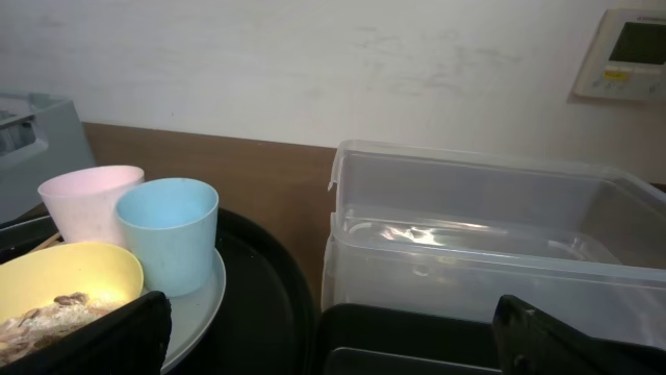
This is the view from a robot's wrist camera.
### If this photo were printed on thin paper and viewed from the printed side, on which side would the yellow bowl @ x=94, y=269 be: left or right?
left

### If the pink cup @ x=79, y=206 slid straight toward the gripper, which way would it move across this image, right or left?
right

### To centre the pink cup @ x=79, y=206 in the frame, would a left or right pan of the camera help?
left

